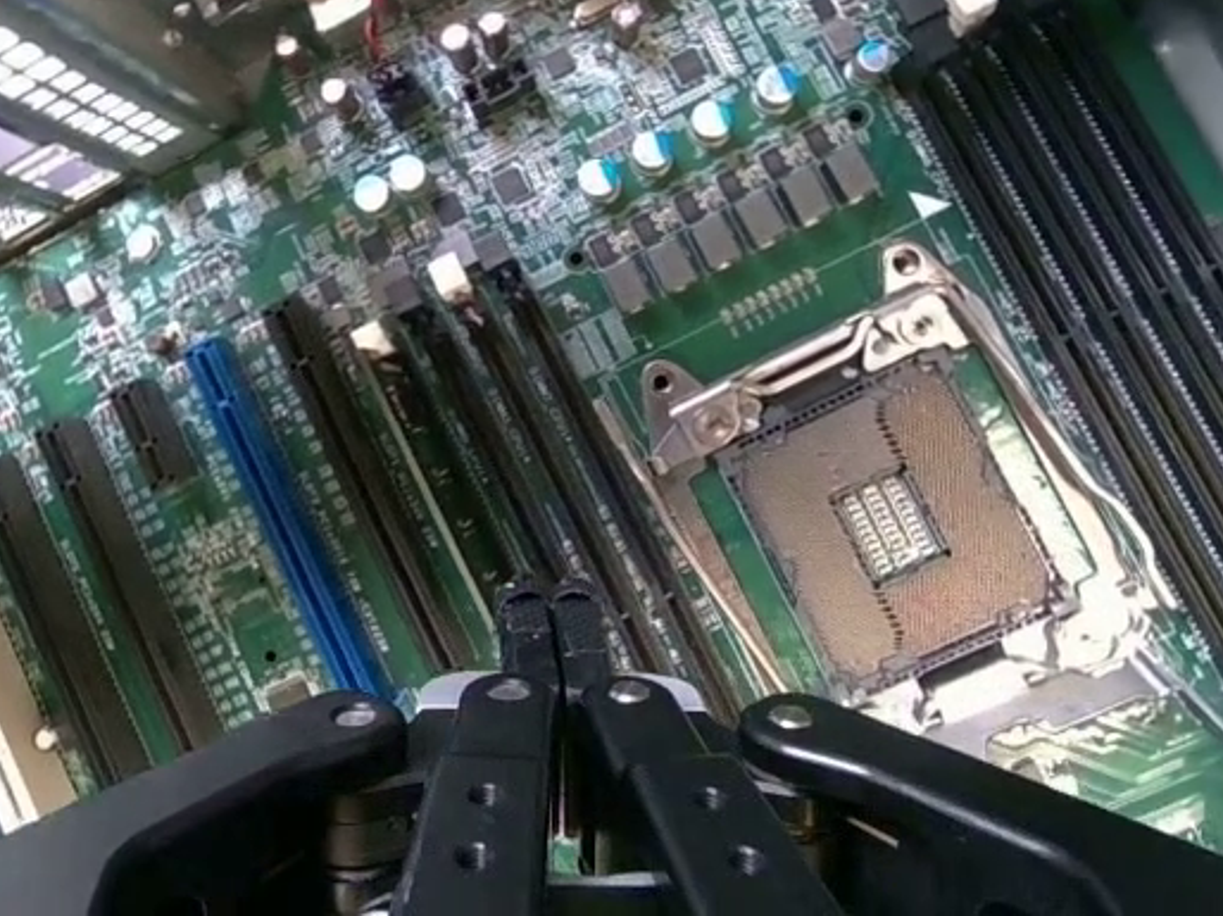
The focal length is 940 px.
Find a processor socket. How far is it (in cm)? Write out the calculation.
Location: (881, 515)
Edges: (829, 401), (956, 654)
Span in the image = sqrt((956 - 829)^2 + (654 - 401)^2) = 283 px
Real span ≈ 5.7 cm
Depth = focal length * real span / span in the image = 940 * 5.7 / 283 = 18.9 cm
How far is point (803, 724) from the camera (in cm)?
10.2
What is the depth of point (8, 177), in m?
0.19
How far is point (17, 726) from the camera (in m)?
0.21
